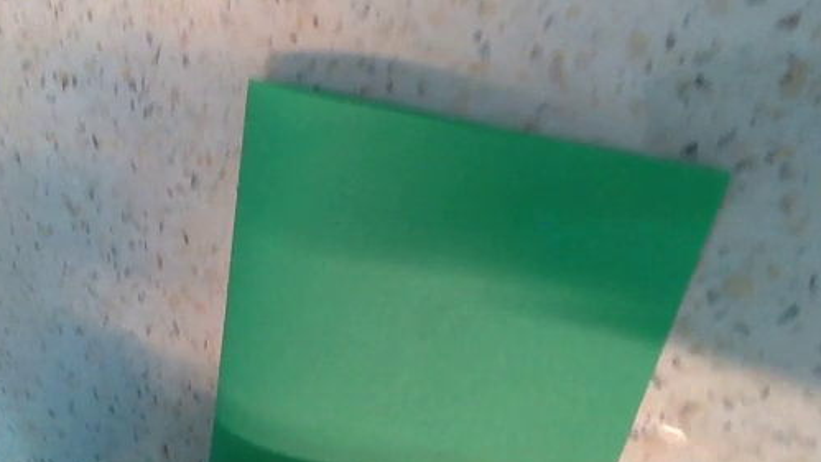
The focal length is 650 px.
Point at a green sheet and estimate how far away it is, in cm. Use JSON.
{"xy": [456, 290], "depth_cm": 13.7}
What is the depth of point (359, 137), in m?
0.138
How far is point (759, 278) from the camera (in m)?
0.110
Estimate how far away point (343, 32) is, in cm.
13.6
